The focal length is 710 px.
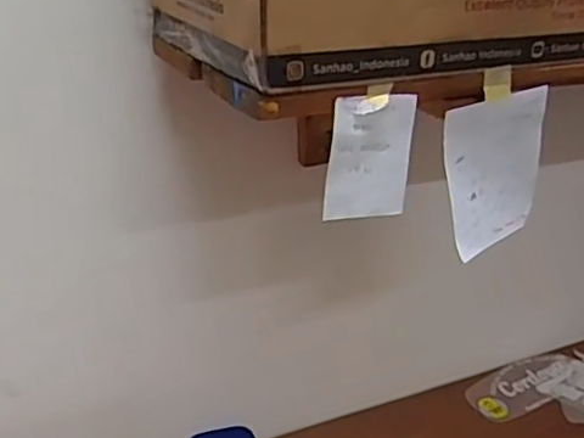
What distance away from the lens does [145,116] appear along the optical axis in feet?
3.154

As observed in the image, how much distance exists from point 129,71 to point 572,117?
0.955 meters

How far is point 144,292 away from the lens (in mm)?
1034

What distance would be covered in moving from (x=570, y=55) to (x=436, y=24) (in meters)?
0.158

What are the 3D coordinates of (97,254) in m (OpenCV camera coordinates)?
(-0.274, 0.051, 1.000)

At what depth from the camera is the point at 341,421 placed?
1118 millimetres

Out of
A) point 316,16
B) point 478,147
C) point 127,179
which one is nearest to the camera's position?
point 316,16

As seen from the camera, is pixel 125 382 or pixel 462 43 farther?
pixel 125 382

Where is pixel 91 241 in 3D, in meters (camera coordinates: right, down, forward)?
(-0.280, 0.032, 0.993)

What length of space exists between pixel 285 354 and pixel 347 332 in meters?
0.108

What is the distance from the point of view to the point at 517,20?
0.604m

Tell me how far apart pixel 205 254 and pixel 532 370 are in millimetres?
661

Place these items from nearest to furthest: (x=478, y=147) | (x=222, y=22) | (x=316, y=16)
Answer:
(x=316, y=16), (x=222, y=22), (x=478, y=147)

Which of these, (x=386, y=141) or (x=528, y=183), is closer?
(x=386, y=141)

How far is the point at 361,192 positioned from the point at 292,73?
12.6 centimetres

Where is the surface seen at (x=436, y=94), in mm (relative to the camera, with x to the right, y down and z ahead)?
(123, -106, 602)

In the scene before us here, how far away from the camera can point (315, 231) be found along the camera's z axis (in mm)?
1076

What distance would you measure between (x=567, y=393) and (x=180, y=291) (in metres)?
0.713

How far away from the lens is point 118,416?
1.047 meters

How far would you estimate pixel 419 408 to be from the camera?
3.836ft

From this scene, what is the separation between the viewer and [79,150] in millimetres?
947

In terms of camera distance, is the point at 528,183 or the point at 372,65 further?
the point at 528,183

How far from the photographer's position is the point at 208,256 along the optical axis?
41.16 inches
